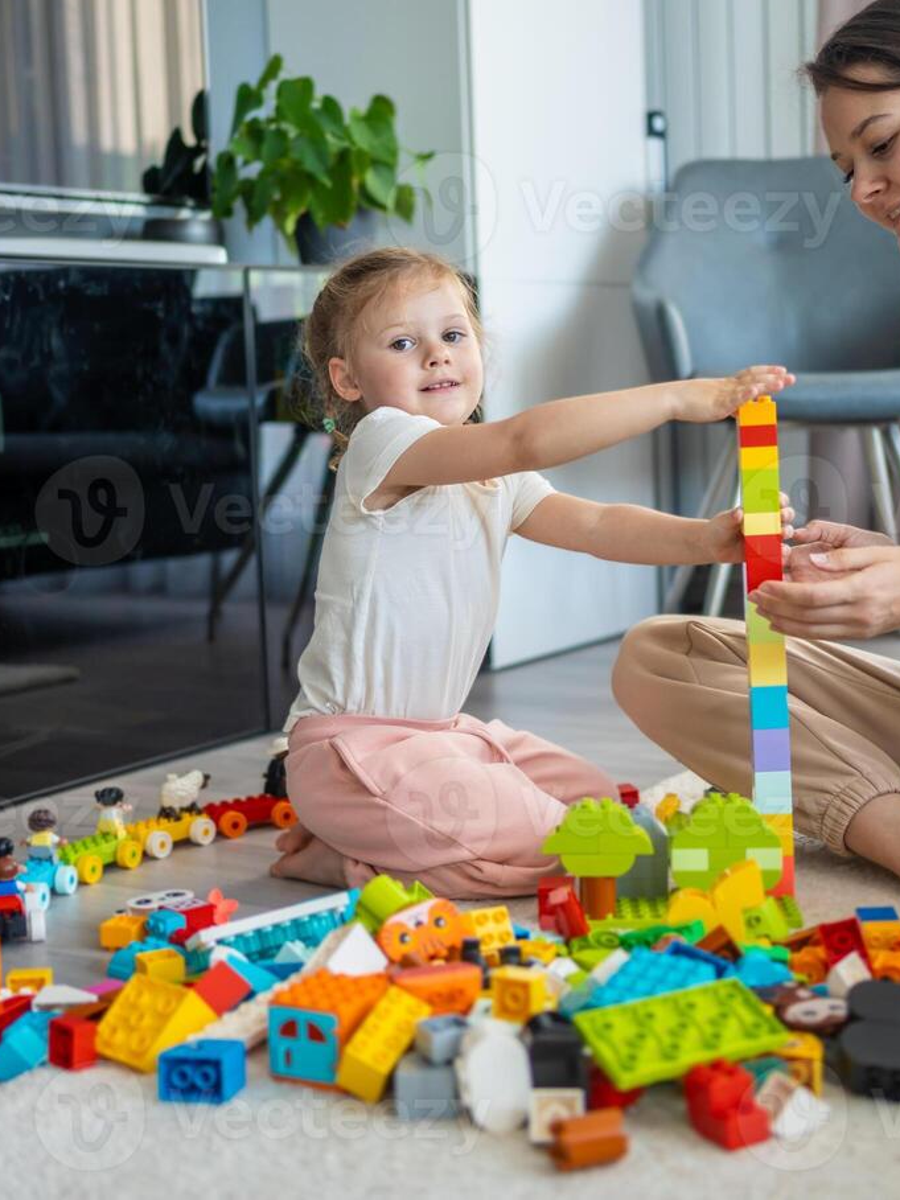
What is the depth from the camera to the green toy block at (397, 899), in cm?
135.4
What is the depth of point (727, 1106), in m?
1.007
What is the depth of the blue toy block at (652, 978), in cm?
115.0
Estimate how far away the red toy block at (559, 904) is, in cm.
137.2
